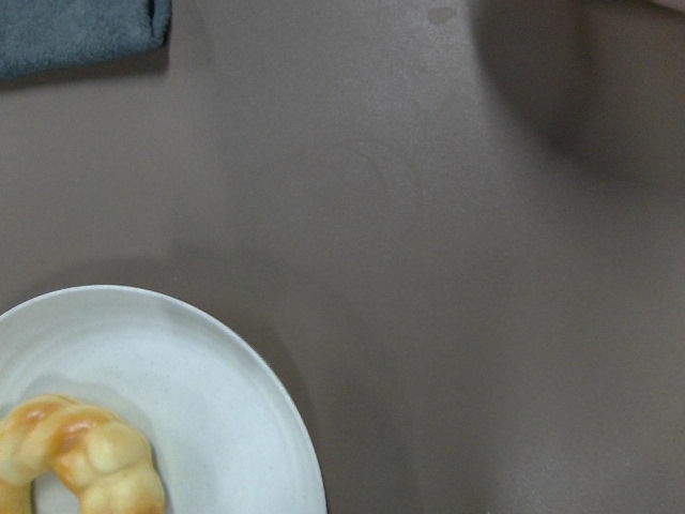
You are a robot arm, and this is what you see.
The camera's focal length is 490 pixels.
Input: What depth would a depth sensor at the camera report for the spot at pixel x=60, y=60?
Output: 9.6 in
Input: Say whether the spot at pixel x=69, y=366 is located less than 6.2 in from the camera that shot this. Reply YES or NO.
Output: NO
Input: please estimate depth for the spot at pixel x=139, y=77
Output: 9.9 in
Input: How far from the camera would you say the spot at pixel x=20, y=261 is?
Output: 10.1 in
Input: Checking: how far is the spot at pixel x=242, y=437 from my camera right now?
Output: 9.2 in
